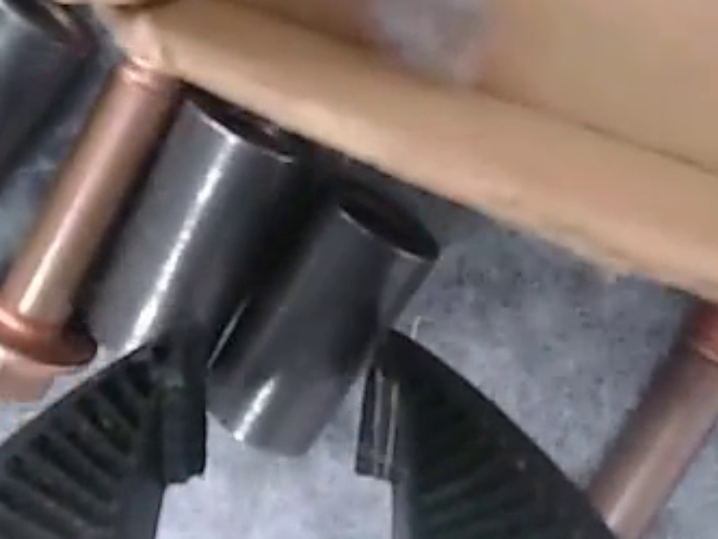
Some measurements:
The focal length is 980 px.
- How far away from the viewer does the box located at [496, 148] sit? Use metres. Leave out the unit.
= 0.107
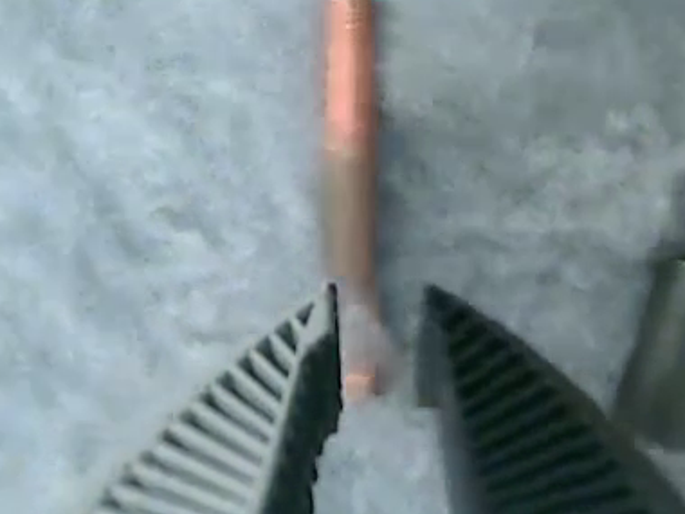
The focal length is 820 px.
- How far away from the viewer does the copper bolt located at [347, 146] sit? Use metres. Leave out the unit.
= 0.145
